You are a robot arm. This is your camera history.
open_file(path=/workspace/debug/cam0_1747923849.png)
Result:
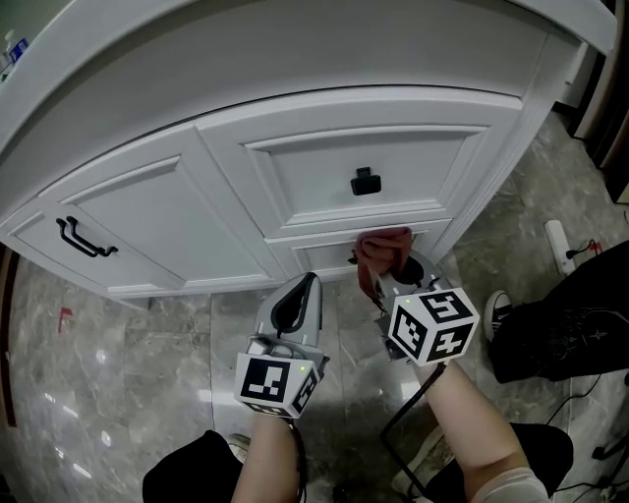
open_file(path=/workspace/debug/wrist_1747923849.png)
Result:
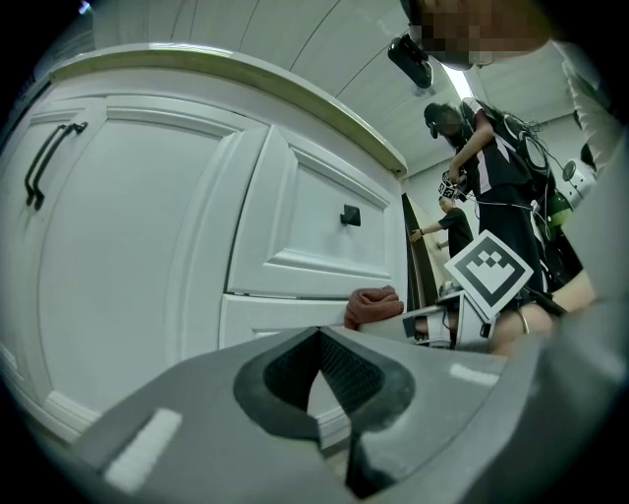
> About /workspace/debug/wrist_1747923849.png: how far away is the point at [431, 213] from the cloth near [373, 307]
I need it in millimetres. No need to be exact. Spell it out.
Two thousand eight hundred fifty-six millimetres
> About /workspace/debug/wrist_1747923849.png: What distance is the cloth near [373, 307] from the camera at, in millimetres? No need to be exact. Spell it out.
One hundred fifty-nine millimetres
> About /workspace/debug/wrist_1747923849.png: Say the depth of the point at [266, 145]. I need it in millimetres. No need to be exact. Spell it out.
One hundred sixty millimetres
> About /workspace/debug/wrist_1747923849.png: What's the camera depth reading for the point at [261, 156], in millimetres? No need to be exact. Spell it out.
One hundred fifty-six millimetres
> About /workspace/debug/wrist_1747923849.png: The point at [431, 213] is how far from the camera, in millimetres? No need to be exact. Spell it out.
Two thousand one hundred thirty millimetres
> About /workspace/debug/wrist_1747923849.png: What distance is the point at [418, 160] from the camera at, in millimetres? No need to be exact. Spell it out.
Two thousand two hundred forty-five millimetres
